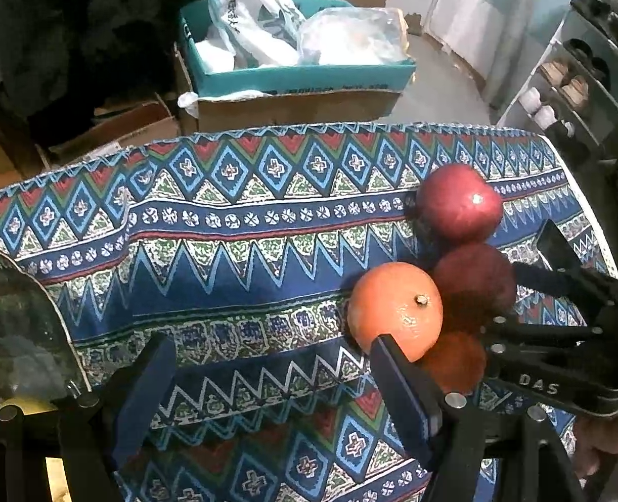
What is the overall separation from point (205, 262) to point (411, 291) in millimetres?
124

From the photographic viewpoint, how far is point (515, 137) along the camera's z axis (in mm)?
351

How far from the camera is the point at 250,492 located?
126mm

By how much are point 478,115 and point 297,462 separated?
1.43 meters

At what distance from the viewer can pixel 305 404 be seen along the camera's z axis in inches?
6.63

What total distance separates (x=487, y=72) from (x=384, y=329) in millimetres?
1720

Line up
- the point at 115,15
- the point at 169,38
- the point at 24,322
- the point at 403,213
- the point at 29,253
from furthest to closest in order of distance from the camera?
the point at 169,38, the point at 115,15, the point at 403,213, the point at 29,253, the point at 24,322

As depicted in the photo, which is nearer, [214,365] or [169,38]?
[214,365]

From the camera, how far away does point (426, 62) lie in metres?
1.25

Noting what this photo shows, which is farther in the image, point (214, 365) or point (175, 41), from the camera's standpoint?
point (175, 41)

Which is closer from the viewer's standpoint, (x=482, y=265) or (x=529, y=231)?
(x=482, y=265)

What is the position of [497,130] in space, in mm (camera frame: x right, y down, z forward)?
(264, -162, 345)

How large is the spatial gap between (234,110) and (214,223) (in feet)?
0.82

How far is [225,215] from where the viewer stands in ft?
0.68

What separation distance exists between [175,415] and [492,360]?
15.8 centimetres

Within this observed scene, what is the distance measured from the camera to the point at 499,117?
45.15 inches

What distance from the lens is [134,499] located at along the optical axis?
0.389ft

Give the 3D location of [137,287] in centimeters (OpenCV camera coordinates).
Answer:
(-9.4, 2.0, 15.2)

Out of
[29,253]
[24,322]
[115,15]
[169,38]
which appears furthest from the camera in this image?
[169,38]

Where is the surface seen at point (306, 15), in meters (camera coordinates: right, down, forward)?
(0.011, -0.476, 0.496)

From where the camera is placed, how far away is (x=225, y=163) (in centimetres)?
22.0

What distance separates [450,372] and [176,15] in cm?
57.5

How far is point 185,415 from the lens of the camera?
0.437ft
